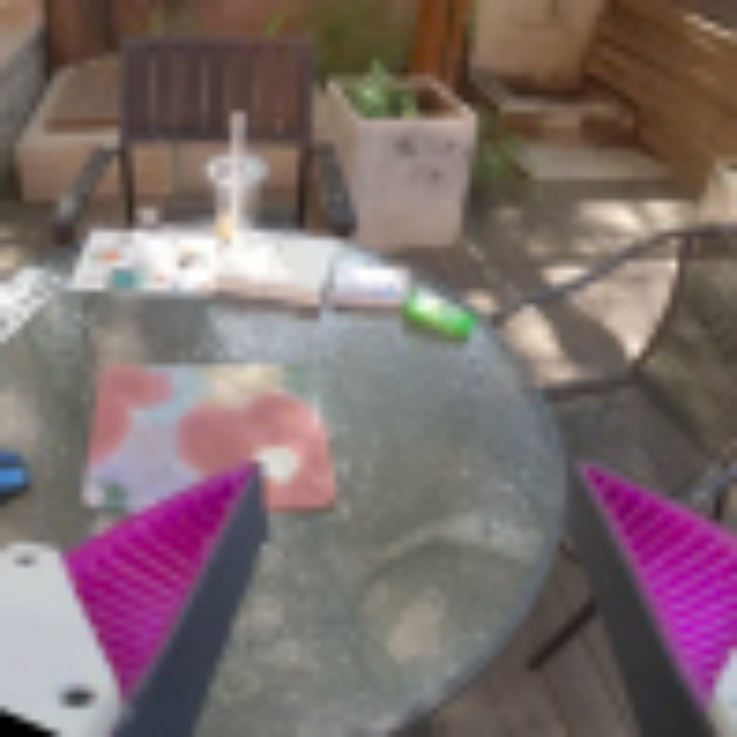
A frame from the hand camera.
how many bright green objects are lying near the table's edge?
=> there's one bright green object.
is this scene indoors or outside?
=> outside, in a patio area
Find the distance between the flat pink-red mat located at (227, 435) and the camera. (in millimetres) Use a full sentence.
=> By my estimate, the flat pink-red mat located at (227, 435) is 687 mm from the camera.
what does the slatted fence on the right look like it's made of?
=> looks like wood
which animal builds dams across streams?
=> beavers build dams across streams.
